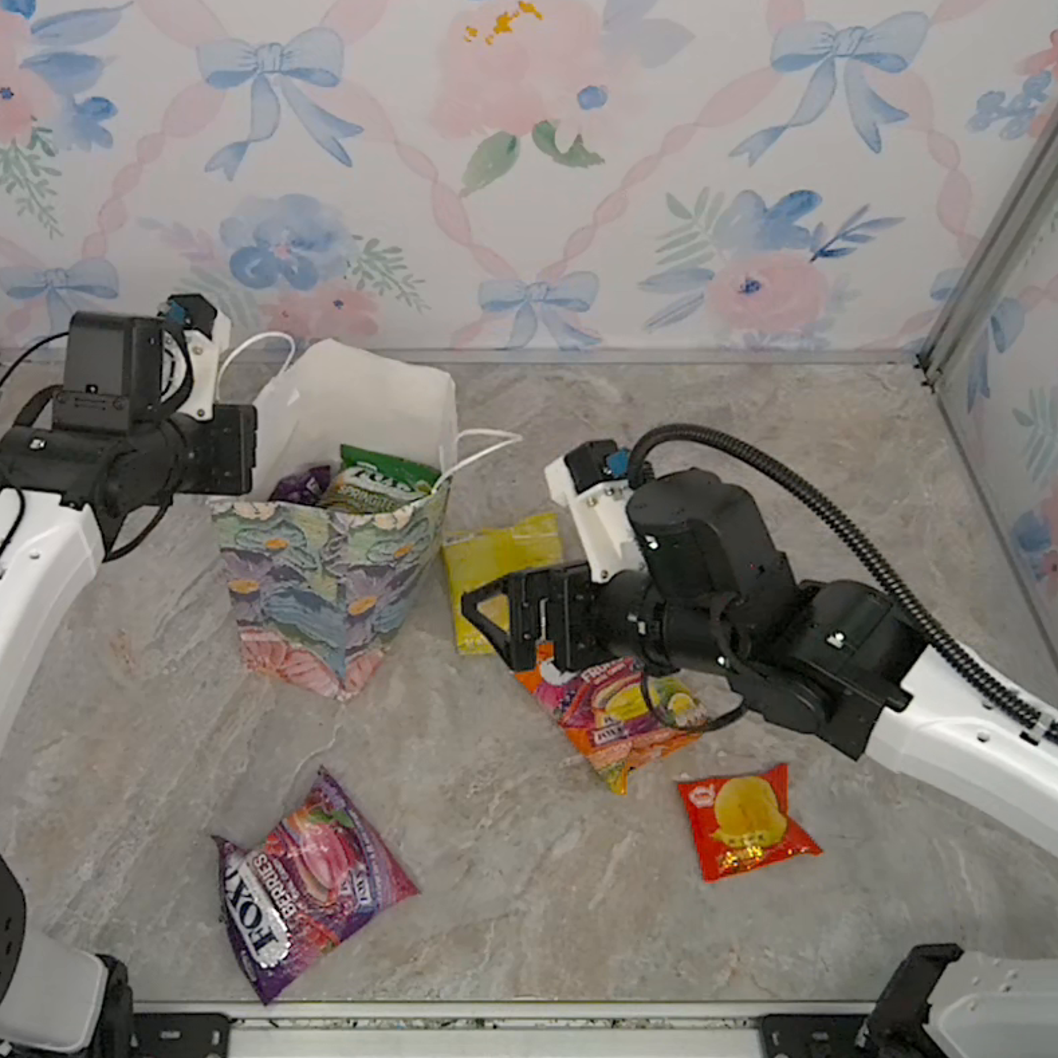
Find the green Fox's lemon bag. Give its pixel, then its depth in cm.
(365, 476), 96.2 cm
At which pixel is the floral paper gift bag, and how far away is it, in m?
(319, 598), 0.846 m
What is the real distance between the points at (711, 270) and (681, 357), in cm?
11.7
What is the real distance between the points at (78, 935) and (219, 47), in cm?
80.7
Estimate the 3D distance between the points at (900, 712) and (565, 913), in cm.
43.4
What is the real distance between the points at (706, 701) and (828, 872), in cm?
17.1
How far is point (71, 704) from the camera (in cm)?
94.4
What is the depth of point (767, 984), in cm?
79.8
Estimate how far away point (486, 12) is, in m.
0.942
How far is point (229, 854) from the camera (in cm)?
82.8
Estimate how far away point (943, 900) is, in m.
0.843
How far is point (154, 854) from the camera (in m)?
0.858
